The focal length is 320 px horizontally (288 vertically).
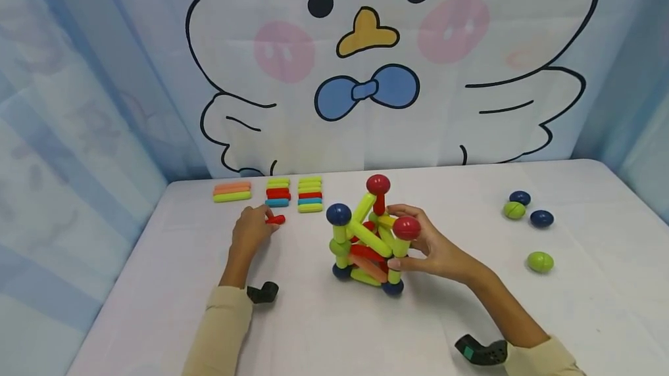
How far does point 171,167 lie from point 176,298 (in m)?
0.396

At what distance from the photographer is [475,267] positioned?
1.483 ft

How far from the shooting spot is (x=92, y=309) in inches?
19.92

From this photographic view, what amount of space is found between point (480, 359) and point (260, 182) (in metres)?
0.535

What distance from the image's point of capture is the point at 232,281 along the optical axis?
47.9cm

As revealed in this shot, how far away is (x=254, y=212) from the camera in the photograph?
0.596 metres

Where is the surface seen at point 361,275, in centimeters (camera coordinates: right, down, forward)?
(4.3, 16.1, 54.6)

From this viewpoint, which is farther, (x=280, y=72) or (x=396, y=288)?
(x=280, y=72)

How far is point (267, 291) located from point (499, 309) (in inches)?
12.68

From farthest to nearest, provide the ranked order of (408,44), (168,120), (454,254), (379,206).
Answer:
(168,120) → (408,44) → (379,206) → (454,254)

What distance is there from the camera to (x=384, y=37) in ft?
1.913

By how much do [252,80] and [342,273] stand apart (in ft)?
1.426

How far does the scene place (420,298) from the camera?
535 millimetres

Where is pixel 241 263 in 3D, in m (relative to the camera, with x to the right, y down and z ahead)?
(-0.150, 0.135, 0.504)

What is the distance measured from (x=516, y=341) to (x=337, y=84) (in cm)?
51.3

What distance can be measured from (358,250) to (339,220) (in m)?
0.091

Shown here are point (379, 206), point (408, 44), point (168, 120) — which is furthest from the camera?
point (168, 120)

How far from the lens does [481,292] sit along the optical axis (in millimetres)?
446

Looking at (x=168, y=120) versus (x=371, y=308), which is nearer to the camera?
(x=371, y=308)

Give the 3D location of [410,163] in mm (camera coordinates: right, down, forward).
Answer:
(176, -64, 777)

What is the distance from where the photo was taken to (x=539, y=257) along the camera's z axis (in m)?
0.552

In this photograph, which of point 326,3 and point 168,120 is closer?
point 326,3

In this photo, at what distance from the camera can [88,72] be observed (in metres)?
0.513
